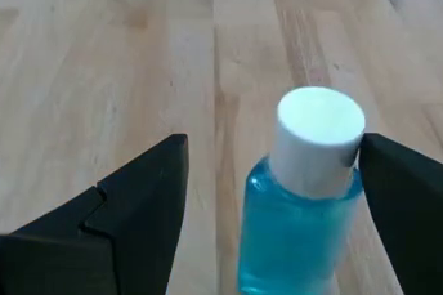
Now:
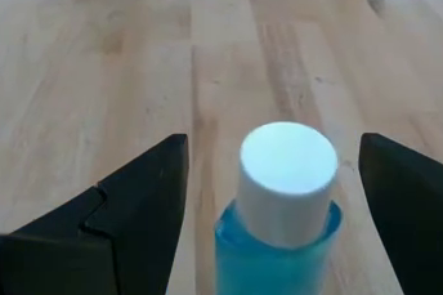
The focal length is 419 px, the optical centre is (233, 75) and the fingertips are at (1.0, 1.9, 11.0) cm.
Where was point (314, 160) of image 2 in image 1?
[344, 117]
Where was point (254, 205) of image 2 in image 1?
[285, 153]
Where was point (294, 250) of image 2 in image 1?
[320, 201]
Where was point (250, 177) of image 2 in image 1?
[284, 126]
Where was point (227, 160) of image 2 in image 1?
[248, 133]
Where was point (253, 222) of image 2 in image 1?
[283, 170]
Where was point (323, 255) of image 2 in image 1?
[345, 216]
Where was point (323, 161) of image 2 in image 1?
[353, 120]
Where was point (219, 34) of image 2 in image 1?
[241, 16]
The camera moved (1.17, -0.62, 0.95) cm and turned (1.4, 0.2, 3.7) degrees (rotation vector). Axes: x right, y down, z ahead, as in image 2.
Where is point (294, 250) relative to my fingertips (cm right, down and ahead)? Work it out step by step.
In image 1: (320, 201)
Lens distortion: small
Without the rotation = (320, 201) rotated by (-1.4, -0.2, -3.7) degrees = (327, 206)
Shift in y = 206 − 250 = -44 px
Pixels from centre = 206 − 75 = 131 px
Depth = (focal length × move down − pixels from centre × move ahead) / shift = (419 × (-0.62) − 131 × 0.95) / (-44) = (-259.78 − 124.45) / (-44) = -384.23 / (-44) = 8.7 cm
Right of the camera = (x − centre x) × depth / focal length = (294 − 233) × 8.7 / 419 = 1.3 cm
Down from the camera = (y − centre y) × depth / focal length = (250 − 75) × 8.7 / 419 = 3.6 cm
From the fingertips = (right, down, depth) − fingertips = (1.3, 3.6, 8.7) − (1.0, 1.9, 11.0) = (0.3, 1.7, -2.3) cm
Between the fingers? maybe
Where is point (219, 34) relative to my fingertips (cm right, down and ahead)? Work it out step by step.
In image 1: (241, 16)
Lens distortion: small
Without the rotation = (241, 16) rotated by (-1.4, -0.2, -3.7) degrees = (236, 26)
Shift in x = 236 − 219 = 17 px
Pixels from centre = 236 − 233 = 3 px
Depth = (focal length × move right − pixels from centre × move ahead) / shift = (419 × 1.17 − 3 × 0.95) / 17 = (490.23 − 2.85) / 17 = 487.38 / 17 = 28.7 cm
Right of the camera = (x − centre x) × depth / focal length = (219 − 233) × 28.7 / 419 = -1.0 cm
Down from the camera = (y − centre y) × depth / focal length = (34 − 75) × 28.7 / 419 = -2.8 cm
From the fingertips = (right, down, depth) − fingertips = (-1.0, -2.8, 28.7) − (1.0, 1.9, 11.0) = (-2.0, -4.7, 17.7) cm
Between the fingers? no
